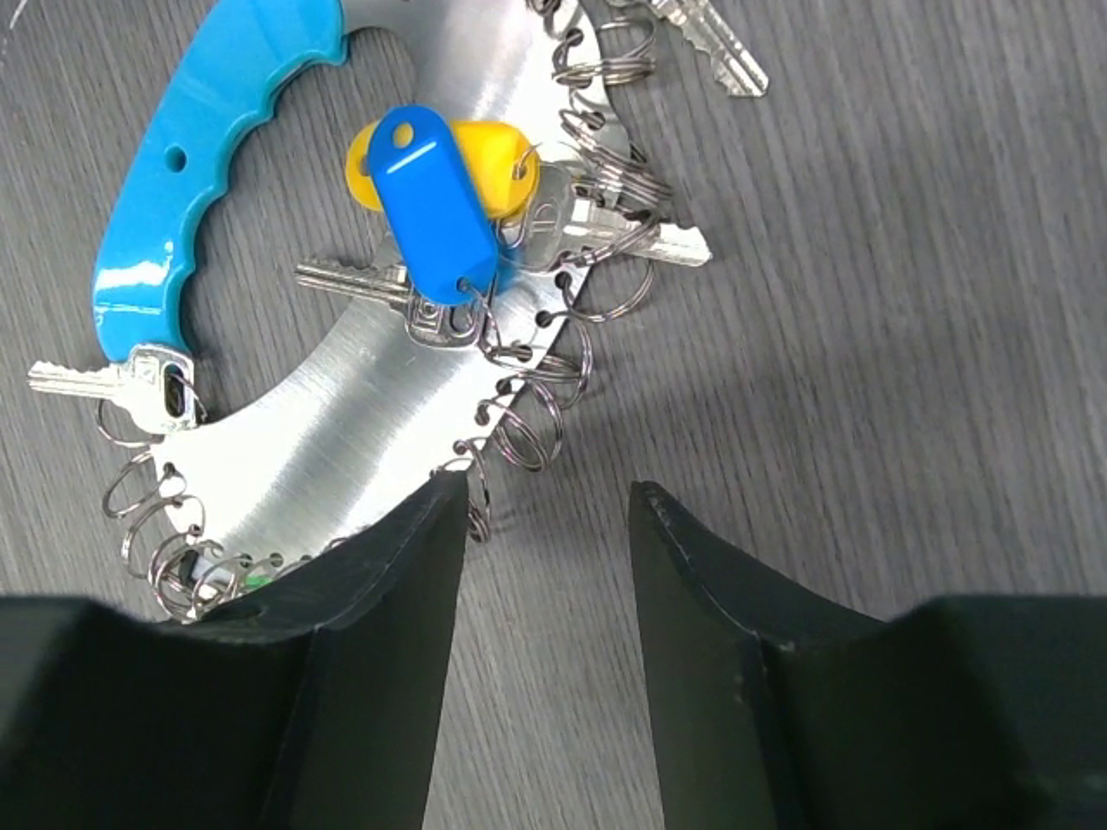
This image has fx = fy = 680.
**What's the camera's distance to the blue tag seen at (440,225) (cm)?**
around 15.2 cm

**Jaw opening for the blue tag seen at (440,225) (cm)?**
around 2.2 cm

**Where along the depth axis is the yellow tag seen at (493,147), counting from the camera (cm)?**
around 15.2 cm

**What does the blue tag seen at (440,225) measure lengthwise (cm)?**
around 4.8 cm

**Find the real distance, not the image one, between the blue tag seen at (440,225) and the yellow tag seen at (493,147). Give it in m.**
around 0.021 m

